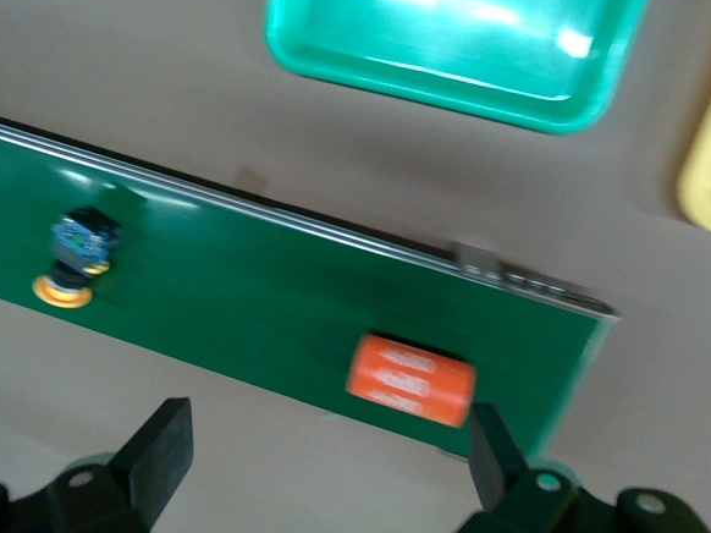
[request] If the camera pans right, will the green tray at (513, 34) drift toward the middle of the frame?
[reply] yes
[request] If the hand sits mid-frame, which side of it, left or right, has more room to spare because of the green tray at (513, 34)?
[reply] left
